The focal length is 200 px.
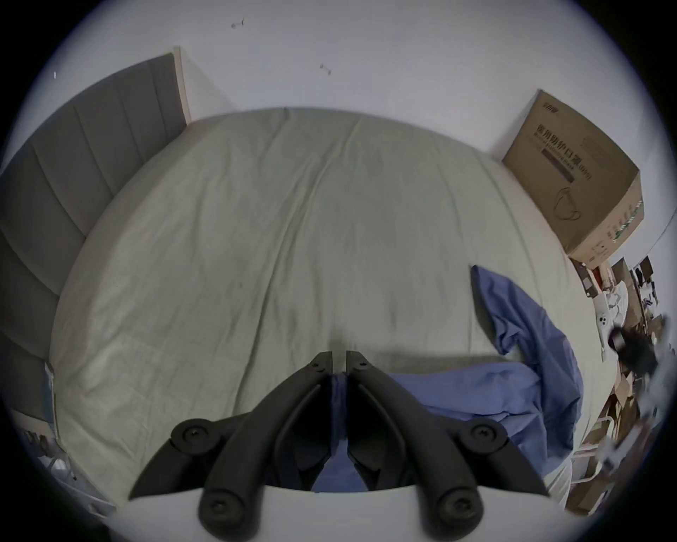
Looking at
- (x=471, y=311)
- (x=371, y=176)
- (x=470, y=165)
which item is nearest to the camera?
(x=471, y=311)

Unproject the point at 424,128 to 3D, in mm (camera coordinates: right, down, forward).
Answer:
(354, -594, 645)

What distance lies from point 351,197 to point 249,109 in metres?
0.695

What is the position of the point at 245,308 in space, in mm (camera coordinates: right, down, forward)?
(-103, 41, 204)

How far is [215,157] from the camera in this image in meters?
0.358

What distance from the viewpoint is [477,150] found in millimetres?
661

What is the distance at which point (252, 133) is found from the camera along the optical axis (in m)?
0.431

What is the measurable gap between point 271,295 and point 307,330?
5.7 centimetres

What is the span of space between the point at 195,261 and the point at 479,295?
40.5 cm

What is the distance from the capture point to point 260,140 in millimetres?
406

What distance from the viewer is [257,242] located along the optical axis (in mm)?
250

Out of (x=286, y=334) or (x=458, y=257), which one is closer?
(x=286, y=334)

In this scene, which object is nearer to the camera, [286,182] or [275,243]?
[275,243]

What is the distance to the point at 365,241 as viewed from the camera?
0.273 meters

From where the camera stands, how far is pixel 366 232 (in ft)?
0.921

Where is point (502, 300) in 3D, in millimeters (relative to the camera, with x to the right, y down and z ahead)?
(252, 44, 241)

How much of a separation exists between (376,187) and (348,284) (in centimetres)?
20.8

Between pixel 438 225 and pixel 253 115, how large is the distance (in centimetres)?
70.9

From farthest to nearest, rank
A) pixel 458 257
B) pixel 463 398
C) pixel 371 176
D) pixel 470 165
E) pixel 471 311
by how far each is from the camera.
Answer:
pixel 470 165 > pixel 371 176 > pixel 458 257 > pixel 471 311 > pixel 463 398

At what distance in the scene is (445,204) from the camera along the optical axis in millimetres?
351

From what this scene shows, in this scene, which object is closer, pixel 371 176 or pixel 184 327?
pixel 184 327

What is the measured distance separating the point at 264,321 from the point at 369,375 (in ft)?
0.500

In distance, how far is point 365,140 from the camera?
1.503ft
